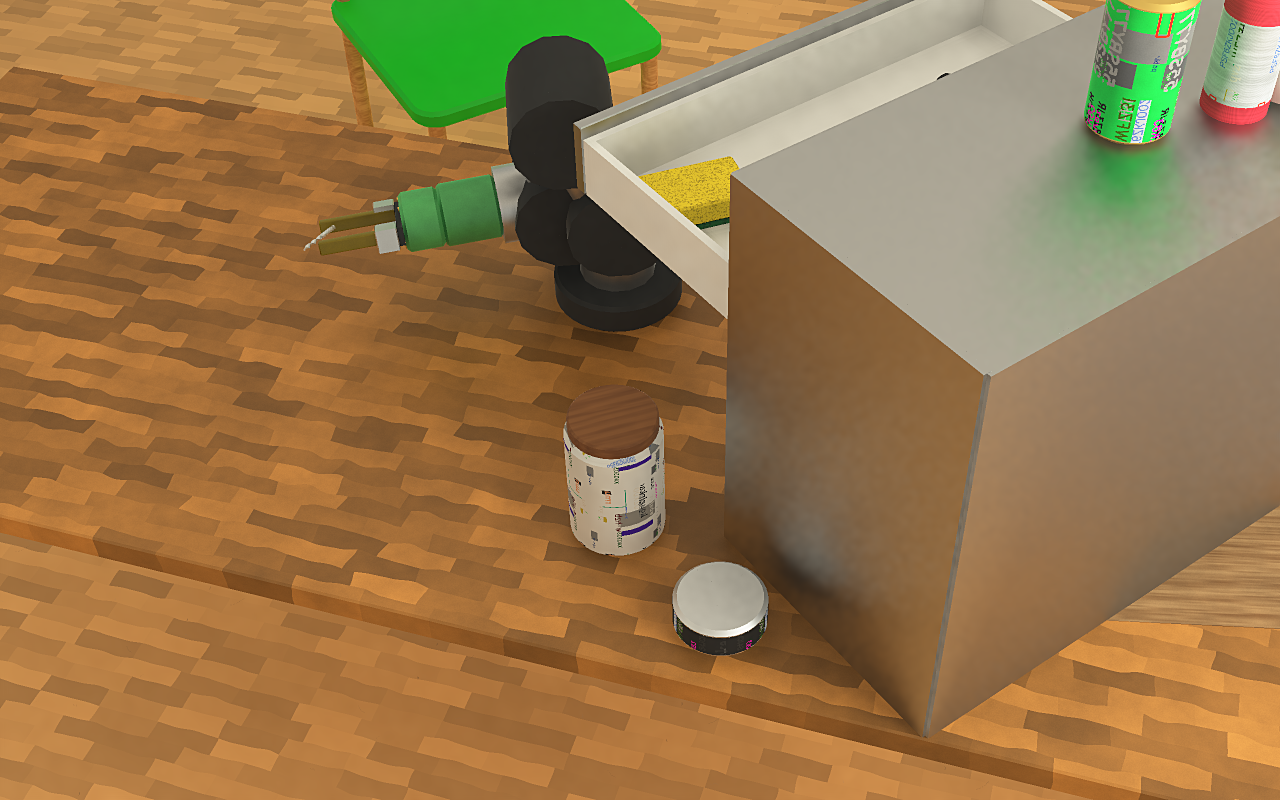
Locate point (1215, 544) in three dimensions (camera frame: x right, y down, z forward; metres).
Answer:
(0.529, 0.133, 1.496)

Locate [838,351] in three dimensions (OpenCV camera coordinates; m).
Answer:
(0.148, -0.036, 1.211)

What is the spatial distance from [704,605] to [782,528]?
0.096m

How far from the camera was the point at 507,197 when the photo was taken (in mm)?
1673

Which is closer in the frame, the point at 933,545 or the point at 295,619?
the point at 933,545

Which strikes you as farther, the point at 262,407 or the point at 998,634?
the point at 262,407

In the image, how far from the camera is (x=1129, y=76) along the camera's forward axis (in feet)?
3.950

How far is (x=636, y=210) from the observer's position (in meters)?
1.419

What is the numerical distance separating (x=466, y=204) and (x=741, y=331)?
0.461m

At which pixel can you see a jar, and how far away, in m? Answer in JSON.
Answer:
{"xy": [615, 469], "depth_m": 1.424}

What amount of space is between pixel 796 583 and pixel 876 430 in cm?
26.8

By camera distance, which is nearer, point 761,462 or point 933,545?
point 933,545

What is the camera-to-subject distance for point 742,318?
131.5cm

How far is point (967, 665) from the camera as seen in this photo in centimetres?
132.2

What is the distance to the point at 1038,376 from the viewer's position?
1.107 meters

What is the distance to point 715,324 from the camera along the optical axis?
1740 millimetres

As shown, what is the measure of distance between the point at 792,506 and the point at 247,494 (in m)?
0.548

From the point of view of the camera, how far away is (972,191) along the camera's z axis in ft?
3.974
